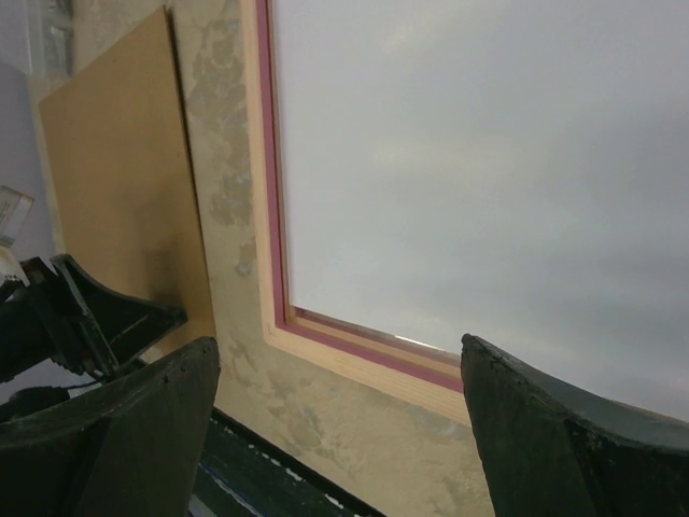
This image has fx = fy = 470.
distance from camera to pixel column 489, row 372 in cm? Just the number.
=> 11.8
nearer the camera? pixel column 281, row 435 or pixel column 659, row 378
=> pixel column 659, row 378
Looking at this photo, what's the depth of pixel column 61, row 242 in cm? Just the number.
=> 70.0
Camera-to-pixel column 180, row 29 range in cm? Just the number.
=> 36.2
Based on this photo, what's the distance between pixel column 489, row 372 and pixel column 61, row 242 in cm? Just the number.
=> 74.6
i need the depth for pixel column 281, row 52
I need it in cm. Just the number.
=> 28.1
